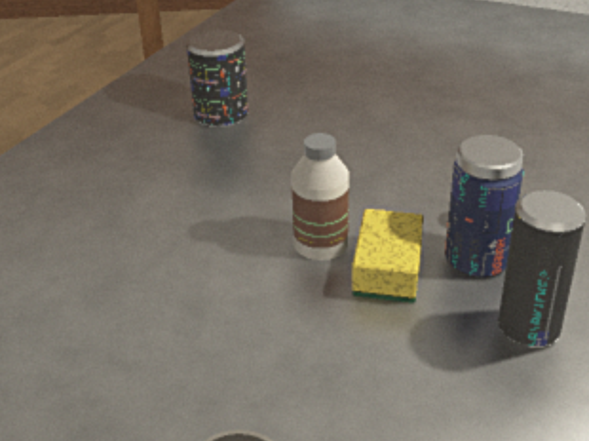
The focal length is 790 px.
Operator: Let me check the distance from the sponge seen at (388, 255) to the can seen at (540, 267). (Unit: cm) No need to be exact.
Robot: 15
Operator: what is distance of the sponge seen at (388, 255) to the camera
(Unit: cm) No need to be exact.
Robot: 76
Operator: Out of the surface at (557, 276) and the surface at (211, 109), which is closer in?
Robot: surface at (557, 276)
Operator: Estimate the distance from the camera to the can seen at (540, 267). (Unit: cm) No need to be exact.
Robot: 66
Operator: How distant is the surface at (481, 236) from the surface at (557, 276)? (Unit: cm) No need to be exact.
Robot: 10
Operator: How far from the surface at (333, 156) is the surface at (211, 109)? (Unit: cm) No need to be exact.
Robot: 30
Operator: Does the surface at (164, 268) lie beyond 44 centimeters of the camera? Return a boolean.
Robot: true
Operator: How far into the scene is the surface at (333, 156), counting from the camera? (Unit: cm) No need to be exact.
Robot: 77
